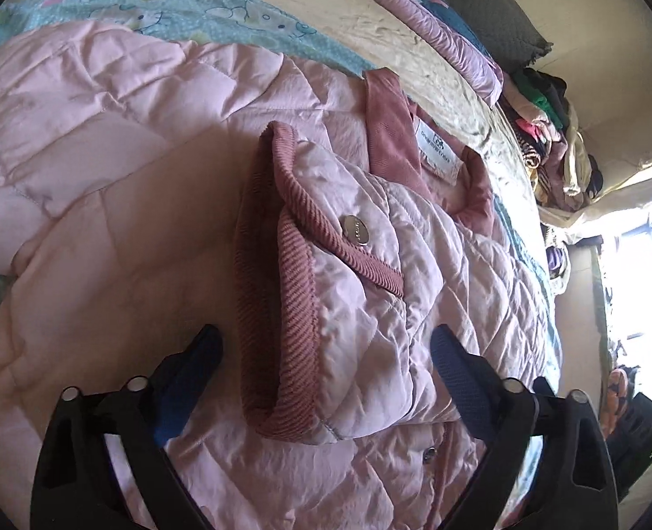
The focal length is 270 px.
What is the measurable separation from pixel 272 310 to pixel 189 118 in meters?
0.111

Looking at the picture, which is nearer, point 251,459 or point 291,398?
point 291,398

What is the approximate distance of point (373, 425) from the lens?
0.299 ft

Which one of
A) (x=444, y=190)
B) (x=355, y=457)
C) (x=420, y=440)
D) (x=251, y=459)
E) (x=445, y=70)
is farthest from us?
(x=445, y=70)

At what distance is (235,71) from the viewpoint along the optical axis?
0.466 ft

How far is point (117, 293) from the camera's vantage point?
3.39 inches

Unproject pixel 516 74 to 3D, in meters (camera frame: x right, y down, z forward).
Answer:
(1.217, -1.195, 1.079)

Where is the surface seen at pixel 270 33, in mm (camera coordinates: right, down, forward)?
(-58, -241, 204)

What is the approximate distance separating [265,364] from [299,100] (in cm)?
16.9

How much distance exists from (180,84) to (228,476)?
204 millimetres

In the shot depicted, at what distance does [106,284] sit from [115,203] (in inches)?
1.39

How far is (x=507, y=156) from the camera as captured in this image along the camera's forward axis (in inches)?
27.04

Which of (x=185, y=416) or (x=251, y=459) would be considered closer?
(x=185, y=416)

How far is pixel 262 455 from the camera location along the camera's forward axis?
0.100 m

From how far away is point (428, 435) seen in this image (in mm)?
159

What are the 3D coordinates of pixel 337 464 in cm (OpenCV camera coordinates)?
(0.6, 10.7, 11.7)

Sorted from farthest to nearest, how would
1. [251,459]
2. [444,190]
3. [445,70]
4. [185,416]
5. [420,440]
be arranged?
[445,70] → [444,190] → [420,440] → [251,459] → [185,416]

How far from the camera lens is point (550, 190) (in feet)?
3.989

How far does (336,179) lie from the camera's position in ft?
0.373

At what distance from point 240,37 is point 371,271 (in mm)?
252

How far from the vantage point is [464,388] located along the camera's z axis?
78mm

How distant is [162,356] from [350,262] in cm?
8.4

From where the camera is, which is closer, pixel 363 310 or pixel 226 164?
pixel 363 310
